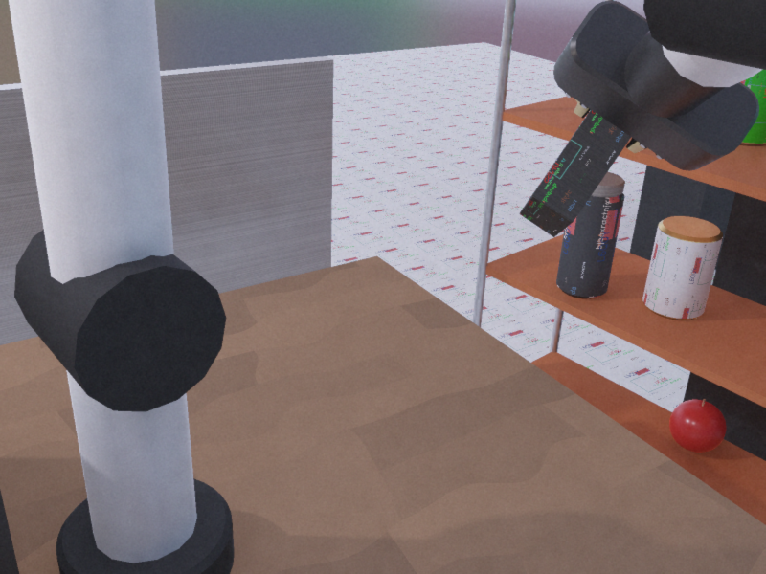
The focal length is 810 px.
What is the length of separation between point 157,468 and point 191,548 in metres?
0.067

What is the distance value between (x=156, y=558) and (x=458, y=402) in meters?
0.300

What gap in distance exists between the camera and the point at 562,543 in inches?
21.80

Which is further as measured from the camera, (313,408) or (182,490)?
(313,408)

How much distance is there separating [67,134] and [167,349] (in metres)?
0.116

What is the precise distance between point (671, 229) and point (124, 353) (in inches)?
29.11

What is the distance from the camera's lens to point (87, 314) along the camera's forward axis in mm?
377

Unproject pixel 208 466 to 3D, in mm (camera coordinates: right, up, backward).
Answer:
(-131, -135, -610)

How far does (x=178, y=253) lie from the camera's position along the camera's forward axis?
955 mm

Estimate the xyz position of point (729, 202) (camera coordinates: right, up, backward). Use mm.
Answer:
(1086, 266, -2548)

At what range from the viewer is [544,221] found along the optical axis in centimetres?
67.9

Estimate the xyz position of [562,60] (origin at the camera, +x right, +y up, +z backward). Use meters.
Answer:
(0.121, 0.153, -0.548)

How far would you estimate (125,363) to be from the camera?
40.0 centimetres

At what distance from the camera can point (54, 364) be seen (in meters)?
0.725

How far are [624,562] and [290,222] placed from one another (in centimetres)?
61.6

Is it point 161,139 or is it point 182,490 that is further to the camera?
point 182,490

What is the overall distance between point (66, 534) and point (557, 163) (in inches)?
17.02

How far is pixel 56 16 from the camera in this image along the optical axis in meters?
0.338

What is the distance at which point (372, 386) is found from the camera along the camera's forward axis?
713 mm

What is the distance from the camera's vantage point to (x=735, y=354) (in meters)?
0.924

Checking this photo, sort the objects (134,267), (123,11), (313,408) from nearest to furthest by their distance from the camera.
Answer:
1. (123,11)
2. (134,267)
3. (313,408)

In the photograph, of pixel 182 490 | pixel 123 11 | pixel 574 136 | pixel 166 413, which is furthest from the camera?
pixel 574 136

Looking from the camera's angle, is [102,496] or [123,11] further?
[102,496]
